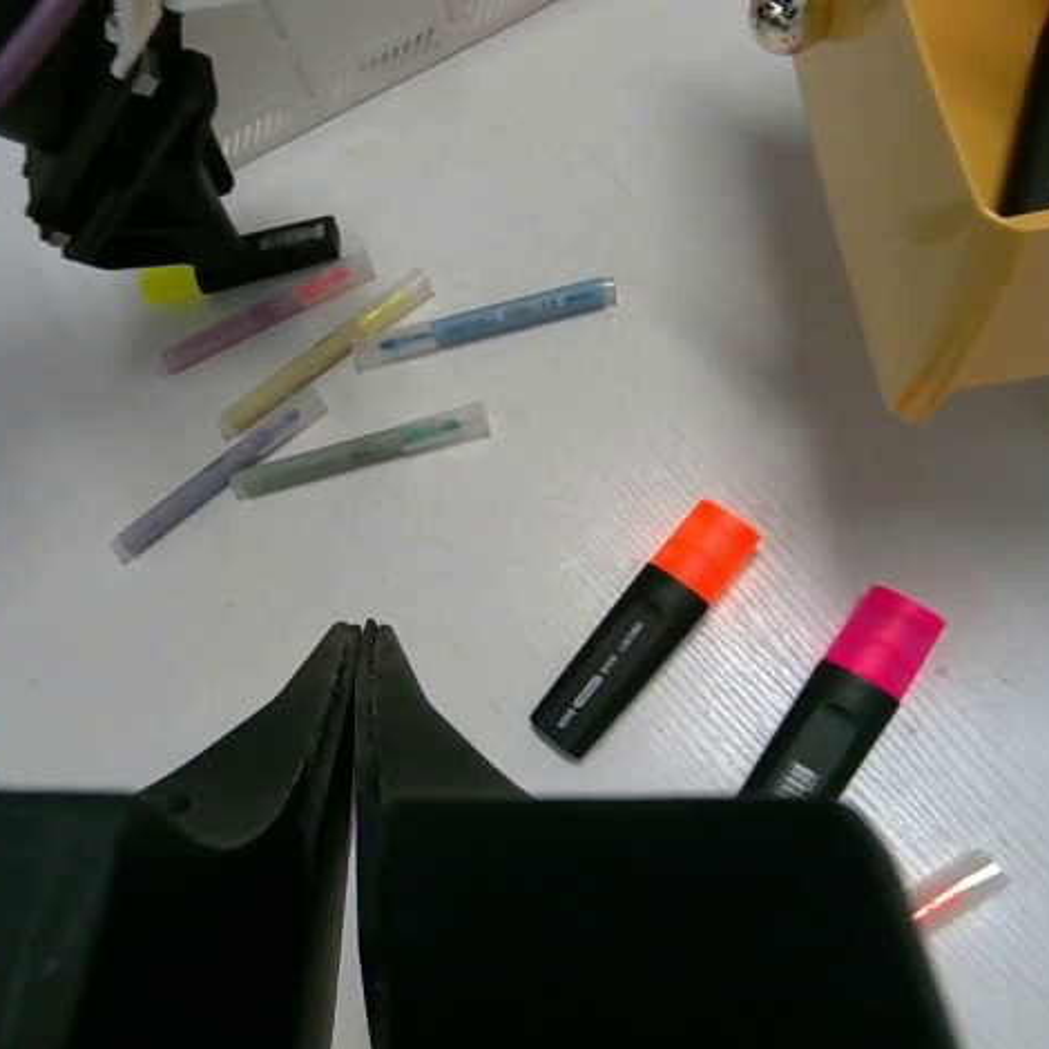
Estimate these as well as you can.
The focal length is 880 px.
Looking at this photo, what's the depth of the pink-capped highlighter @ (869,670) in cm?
28.5 centimeters.

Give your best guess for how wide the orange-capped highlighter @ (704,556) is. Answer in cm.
2.6 centimeters.

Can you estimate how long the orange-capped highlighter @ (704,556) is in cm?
10.7 centimeters.

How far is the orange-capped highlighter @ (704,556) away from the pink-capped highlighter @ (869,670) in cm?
6.5 centimeters.

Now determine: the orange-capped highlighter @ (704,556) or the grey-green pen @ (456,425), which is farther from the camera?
The grey-green pen.

